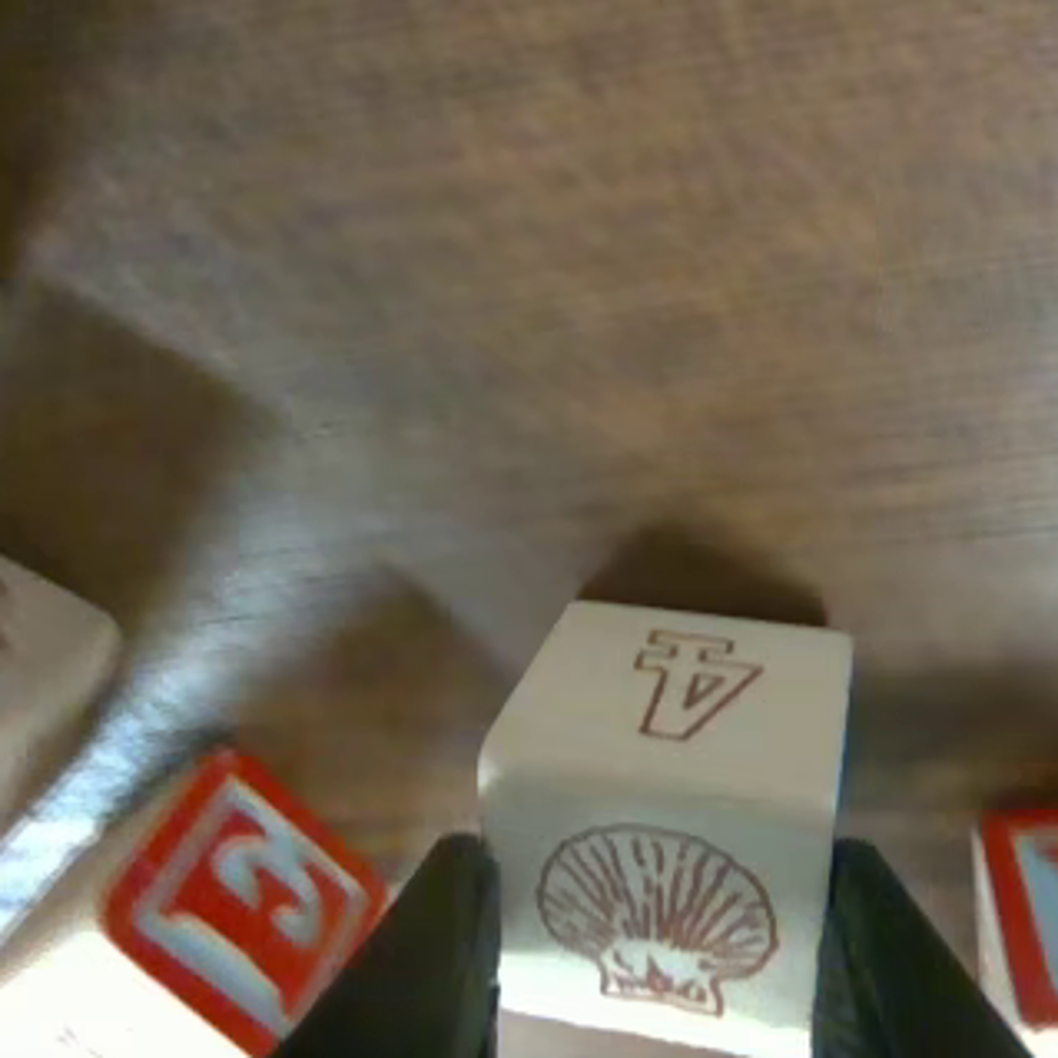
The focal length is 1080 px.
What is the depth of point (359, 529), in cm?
11.8
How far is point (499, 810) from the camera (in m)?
0.091
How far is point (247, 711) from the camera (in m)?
0.129
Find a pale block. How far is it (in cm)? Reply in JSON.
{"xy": [658, 764], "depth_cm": 9.0}
